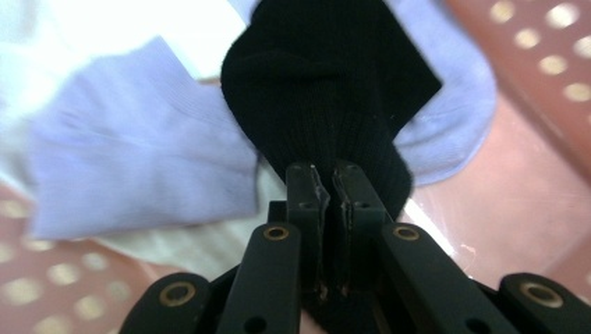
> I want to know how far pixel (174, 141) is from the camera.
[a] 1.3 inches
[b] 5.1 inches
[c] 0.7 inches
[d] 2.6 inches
[b]
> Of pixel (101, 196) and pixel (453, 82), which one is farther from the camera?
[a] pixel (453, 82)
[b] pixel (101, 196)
[a]
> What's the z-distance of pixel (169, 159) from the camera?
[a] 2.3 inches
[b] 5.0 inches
[b]
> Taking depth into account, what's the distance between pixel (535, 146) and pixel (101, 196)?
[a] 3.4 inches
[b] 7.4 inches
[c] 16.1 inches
[b]
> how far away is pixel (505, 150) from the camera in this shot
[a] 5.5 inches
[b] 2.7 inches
[a]
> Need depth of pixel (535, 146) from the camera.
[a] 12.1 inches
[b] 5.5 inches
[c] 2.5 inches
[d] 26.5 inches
[b]
